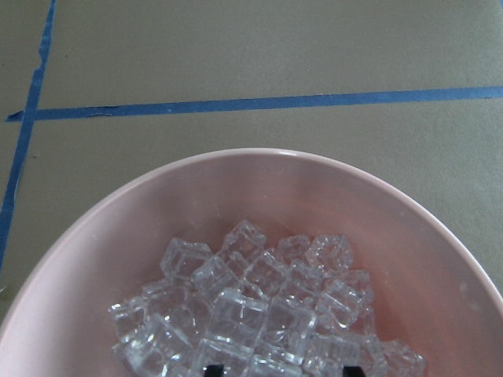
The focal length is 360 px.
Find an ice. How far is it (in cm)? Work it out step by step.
Position in the image: (184, 257)
Opposite edges: (163, 256), (201, 264)
Apparent size = sqrt((201 - 163)^2 + (264 - 256)^2) = 39 px
True size ≈ 2.2 cm
Depth = focal length * true size / apparent size = 360 * 2.2 / 39 = 20.3 cm
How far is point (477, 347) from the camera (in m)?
0.150
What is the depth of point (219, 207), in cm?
19.4
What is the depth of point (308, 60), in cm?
30.2
